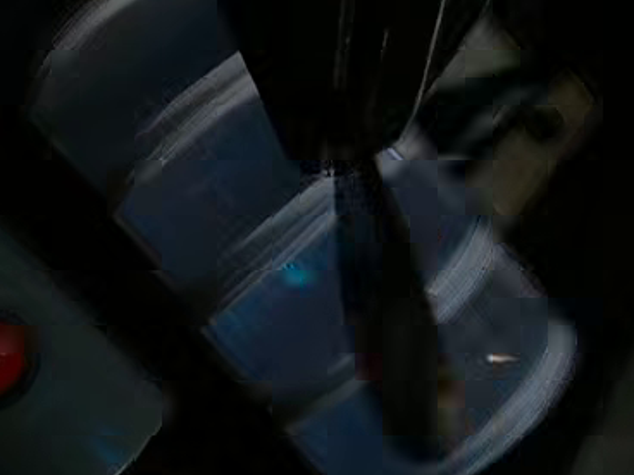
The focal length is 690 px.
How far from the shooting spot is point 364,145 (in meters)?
0.091

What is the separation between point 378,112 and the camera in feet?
0.281

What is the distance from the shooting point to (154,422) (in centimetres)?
33.9

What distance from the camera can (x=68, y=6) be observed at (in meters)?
0.441

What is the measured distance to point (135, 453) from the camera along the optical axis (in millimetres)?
324

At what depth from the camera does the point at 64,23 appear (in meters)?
0.444

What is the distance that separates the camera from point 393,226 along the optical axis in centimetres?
8.0

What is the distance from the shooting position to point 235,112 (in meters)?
0.450

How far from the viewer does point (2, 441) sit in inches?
11.71
